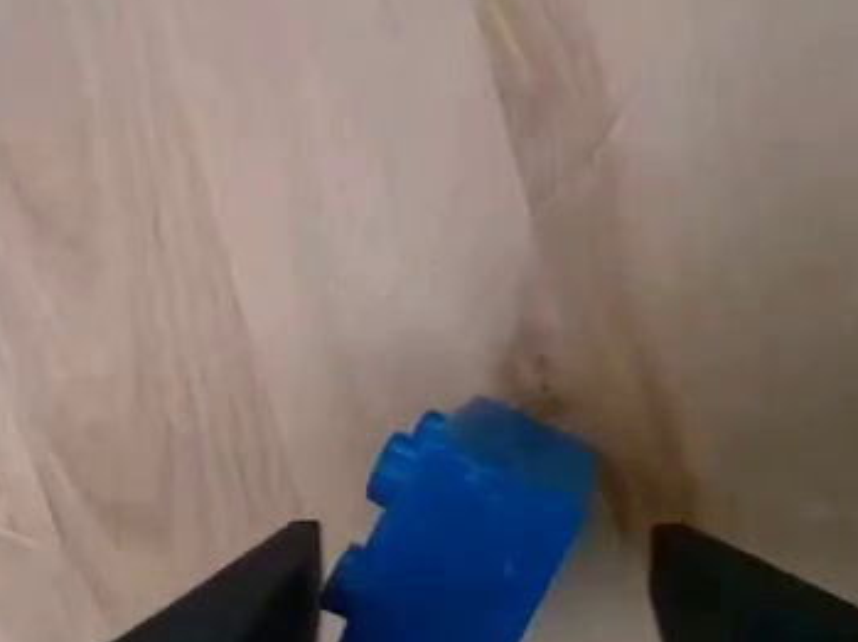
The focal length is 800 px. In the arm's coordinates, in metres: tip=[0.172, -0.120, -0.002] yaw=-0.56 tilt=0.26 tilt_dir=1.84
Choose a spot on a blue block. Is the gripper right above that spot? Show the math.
Blue block: at (475, 603)
Where the gripper would land: (485, 570)
Gap right in the picture ≈ 0.000 m
Gap up in the picture ≈ 0.001 m
Picture right, in the arm's axes = (cos(yaw), sin(yaw)) = (cos(-0.56), sin(-0.56)) = (0.847, -0.531)
Picture up, in the arm's axes = (-sin(yaw), cos(yaw)) = (0.531, 0.847)
Move = gap right · picture right + gap up · picture up = 0.000 · (0.847, -0.531) + 0.001 · (0.531, 0.847) = (0.001, 0.001) m
Goal = tip + move = (0.172, -0.120) + (0.001, 0.001) = (0.173, -0.119) m
Length of the move = √(0.001² + 0.001²) = 0.001 m
Lined up (within 0.02 m)? 0.001 < 0.02, so yes
